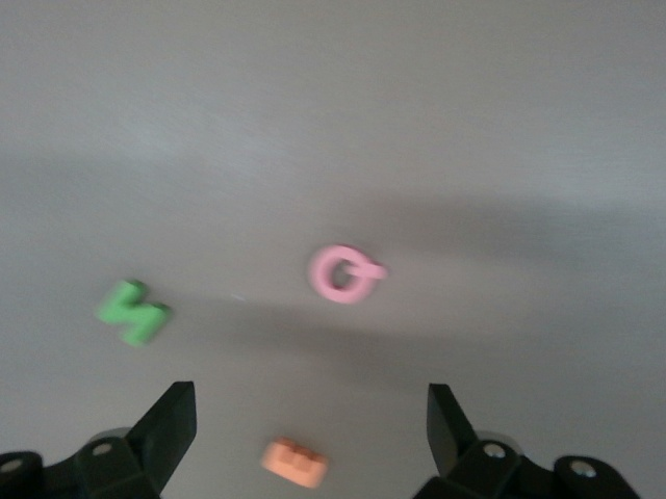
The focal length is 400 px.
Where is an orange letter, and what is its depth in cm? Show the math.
Pixel: (295, 463)
Edges: (287, 478), (303, 446)
Span in the image = √((303 - 287)² + (478 - 446)²) = 36 px
Actual span ≈ 2.2 cm
Depth = focal length × actual span / span in the image = 400 × 2.2 / 36 = 24.4 cm
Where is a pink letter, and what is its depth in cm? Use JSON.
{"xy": [343, 273], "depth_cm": 23.5}
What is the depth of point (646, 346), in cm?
23.0
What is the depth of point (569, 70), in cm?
20.9
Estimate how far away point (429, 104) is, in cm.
21.7
